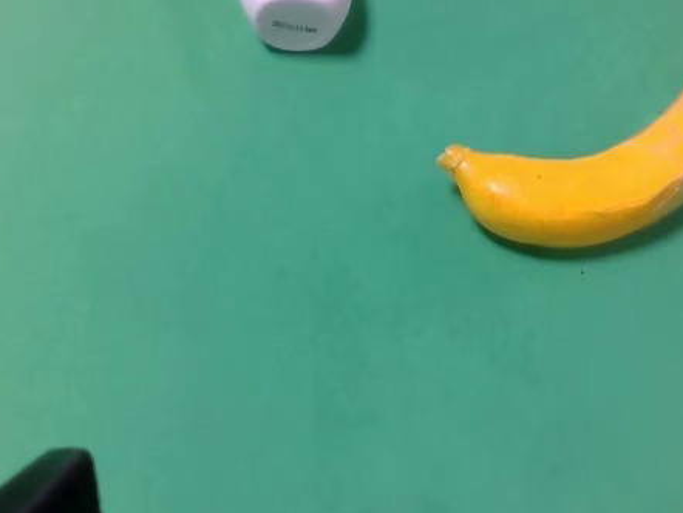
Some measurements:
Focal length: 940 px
Please tell me the depth of the spot at 164,244 as seen from the camera. (in inches)
Answer:
The camera is 14.9 in from the spot at 164,244.
Please tell me the depth of the spot at 265,73 as seen from the camera. (in inches)
Answer:
The camera is 16.5 in from the spot at 265,73.
Please tell me the depth of the spot at 172,195 as seen from the camera. (in inches)
Answer:
The camera is 15.3 in from the spot at 172,195.
Please tell me the depth of the spot at 459,217 as seen from the camera. (in inches)
Answer:
The camera is 15.4 in from the spot at 459,217.
Please tell me the depth of the spot at 275,84 as seen from the camera. (in inches)
Answer:
The camera is 16.4 in from the spot at 275,84.
Please tell me the depth of the spot at 88,76 as seen from the camera. (in inches)
Answer:
The camera is 16.3 in from the spot at 88,76.
Kindly provide the distance between the spot at 265,73 and the spot at 275,84. (in inches)
Answer:
0.3 in
